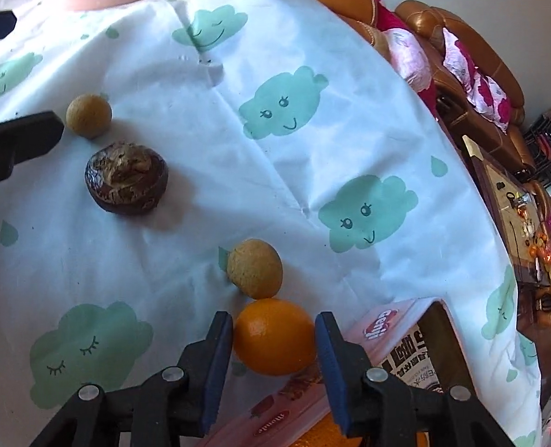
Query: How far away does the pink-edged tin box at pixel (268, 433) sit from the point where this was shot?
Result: ~88 mm.
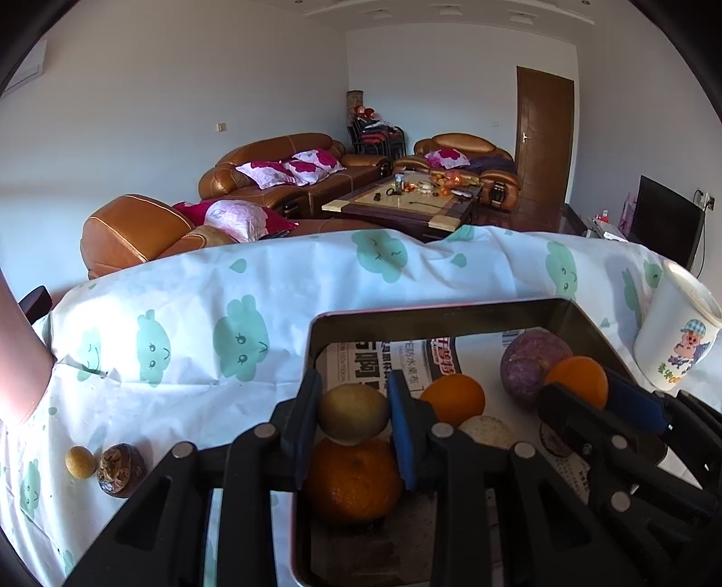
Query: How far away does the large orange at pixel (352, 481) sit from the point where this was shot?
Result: ~97 mm.
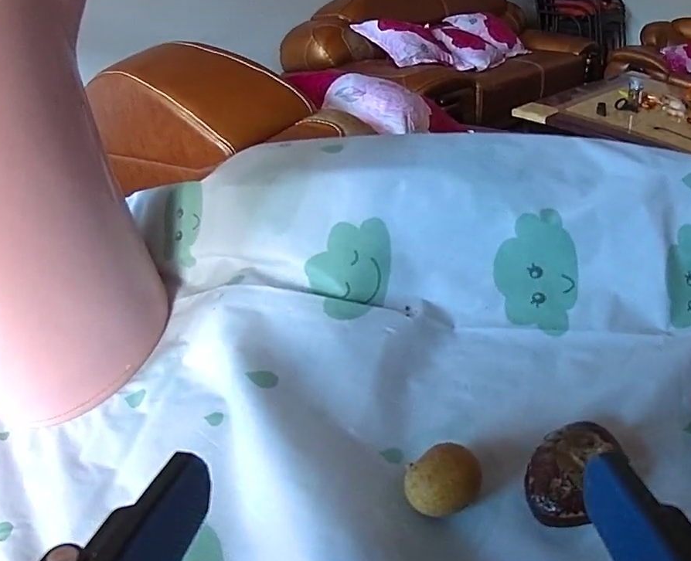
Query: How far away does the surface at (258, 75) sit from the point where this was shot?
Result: ~1061 mm.
